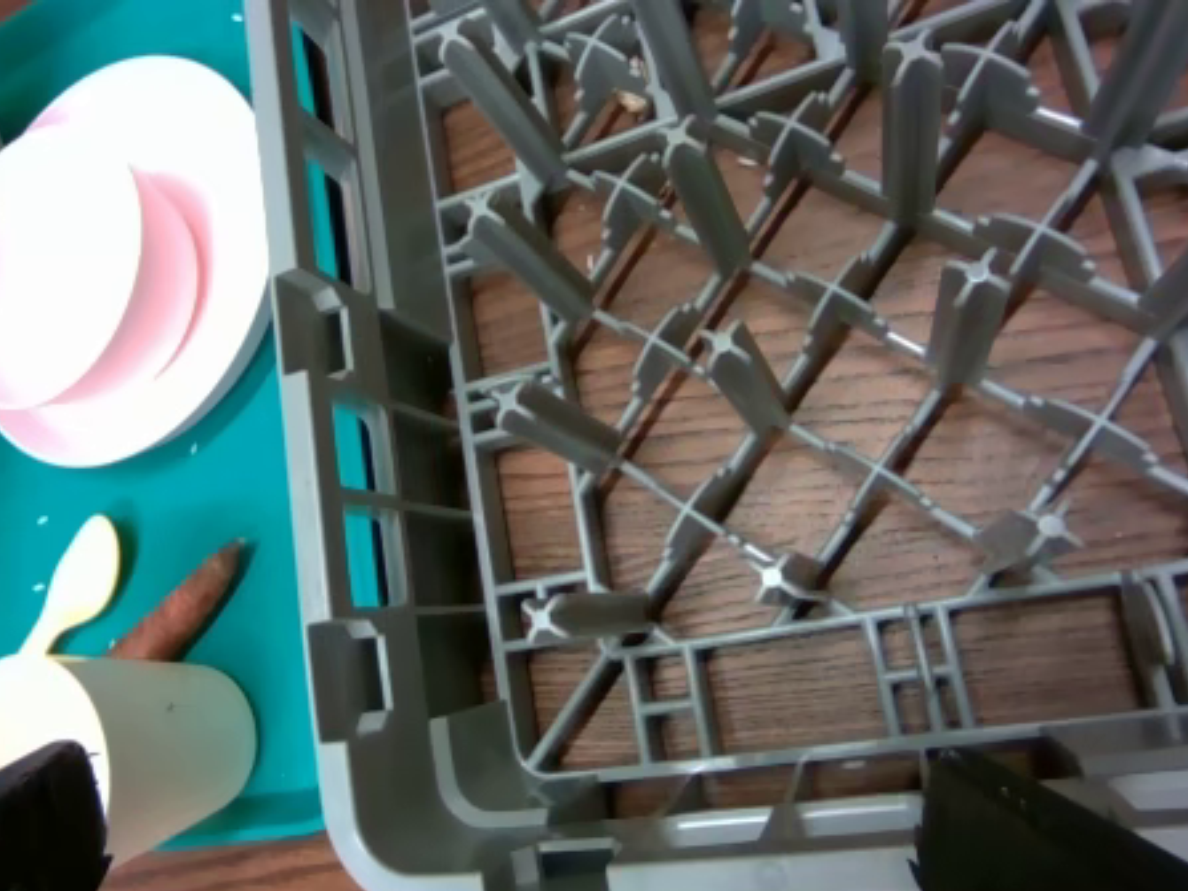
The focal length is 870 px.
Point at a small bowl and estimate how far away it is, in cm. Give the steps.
Pixel: (70, 254)
Edge pixels: (67, 131), (67, 400)
Apparent size = 400 - 131 = 269 px
Actual size ≈ 10.9 cm
Distance from the camera = focal length × actual size / apparent size = 870 × 10.9 / 269 = 35.3 cm
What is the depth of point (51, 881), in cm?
8.5
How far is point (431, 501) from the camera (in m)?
0.277
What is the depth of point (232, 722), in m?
0.324
